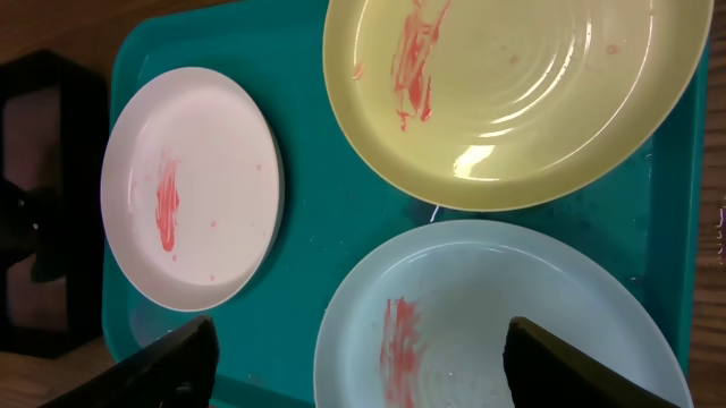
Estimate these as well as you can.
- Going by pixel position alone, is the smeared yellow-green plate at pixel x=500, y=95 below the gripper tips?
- No.
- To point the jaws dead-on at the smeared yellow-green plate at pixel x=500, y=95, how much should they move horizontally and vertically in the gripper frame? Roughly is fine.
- 0.08 metres right, then 0.04 metres up.
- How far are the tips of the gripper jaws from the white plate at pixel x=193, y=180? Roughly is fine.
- Roughly 0.25 metres.
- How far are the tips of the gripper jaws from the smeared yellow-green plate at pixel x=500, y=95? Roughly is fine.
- Roughly 0.17 metres.
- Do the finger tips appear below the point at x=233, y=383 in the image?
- No.
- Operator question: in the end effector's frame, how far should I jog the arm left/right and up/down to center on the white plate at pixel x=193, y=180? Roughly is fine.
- 0.14 metres left, then 0.04 metres down.
